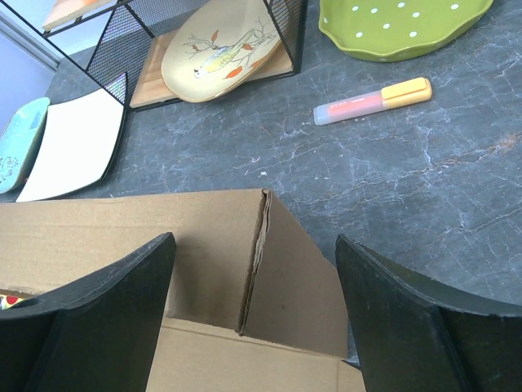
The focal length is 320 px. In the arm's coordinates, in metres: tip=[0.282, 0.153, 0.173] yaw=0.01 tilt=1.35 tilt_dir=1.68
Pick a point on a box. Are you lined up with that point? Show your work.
Box: pixel (253, 277)
Where the gripper would land, going straight down: (255, 241)
Gap right in the image ~ 0.004 m
Gap up in the image ~ -0.019 m
Image right, in the arm's axes = (cos(yaw), sin(yaw)) = (cos(0.01), sin(0.01)) = (1.000, 0.010)
Image up, in the arm's axes = (-sin(yaw), cos(yaw)) = (-0.010, 1.000)
Move = gap right * image right + gap up * image up = 0.004 * (1.000, 0.010) + (-0.019) * (-0.010, 1.000) = (0.004, -0.019) m
New position = tip + move = (0.282, 0.153) + (0.004, -0.019) = (0.286, 0.134) m
Distance to move = sqrt(0.004**2 + (-0.019)**2) = 0.019 m
Lined up (within 0.02 m)? 0.019 < 0.02, so yes
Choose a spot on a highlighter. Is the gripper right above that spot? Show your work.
Highlighter: pixel (416, 90)
Where the gripper would land, going straight down: (255, 241)
Gap right in the image ~ 0.104 m
Gap up in the image ~ 0.180 m
Image right, in the arm's axes = (cos(yaw), sin(yaw)) = (cos(0.01), sin(0.01)) = (1.000, 0.010)
Image up, in the arm's axes = (-sin(yaw), cos(yaw)) = (-0.010, 1.000)
Move = gap right * image right + gap up * image up = 0.104 * (1.000, 0.010) + 0.180 * (-0.010, 1.000) = (0.102, 0.181) m
New position = tip + move = (0.282, 0.153) + (0.102, 0.181) = (0.384, 0.334) m
Distance to move = sqrt(0.102**2 + 0.181**2) = 0.208 m
Lined up (within 0.02 m)? 0.208 >= 0.02, so no
